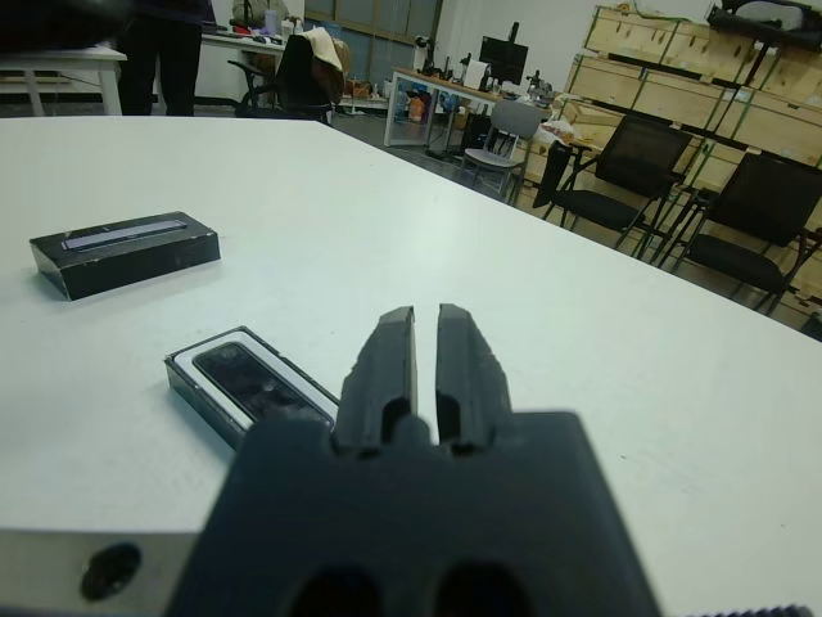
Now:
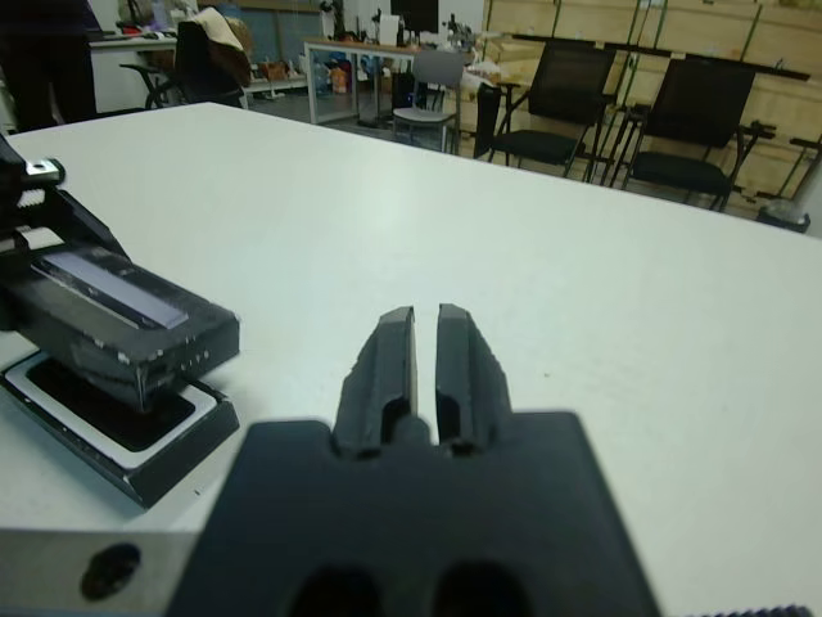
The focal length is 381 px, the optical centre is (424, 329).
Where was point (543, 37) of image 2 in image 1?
[623, 108]
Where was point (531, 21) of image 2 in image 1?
[613, 91]
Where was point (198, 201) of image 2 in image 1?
[313, 221]
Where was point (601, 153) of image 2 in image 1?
[660, 227]
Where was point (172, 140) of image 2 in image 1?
[287, 154]
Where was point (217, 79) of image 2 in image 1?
[312, 91]
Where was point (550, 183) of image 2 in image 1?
[626, 263]
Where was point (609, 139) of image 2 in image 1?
[670, 215]
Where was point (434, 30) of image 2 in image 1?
[517, 81]
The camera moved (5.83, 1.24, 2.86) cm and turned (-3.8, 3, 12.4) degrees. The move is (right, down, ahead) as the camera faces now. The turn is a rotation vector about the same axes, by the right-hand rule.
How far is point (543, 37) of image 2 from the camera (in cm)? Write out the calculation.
Same point in image 1: (623, 108)
Lens distortion: small
With the camera's turn undone = (623, 108) rotated by (3.8, -3, -12.4) degrees = (551, 42)
Disparity in x = 551 − 543 = 8 px, too small to triangulate
Depth by eye ≈ 270.0 cm
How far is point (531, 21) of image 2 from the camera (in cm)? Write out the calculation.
Same point in image 1: (613, 91)
Lens distortion: small
With the camera's turn undone = (613, 91) rotated by (3.8, -3, -12.4) degrees = (538, 25)
Disparity in x = 538 − 531 = 7 px, too small to triangulate
Depth by eye ≈ 271.2 cm
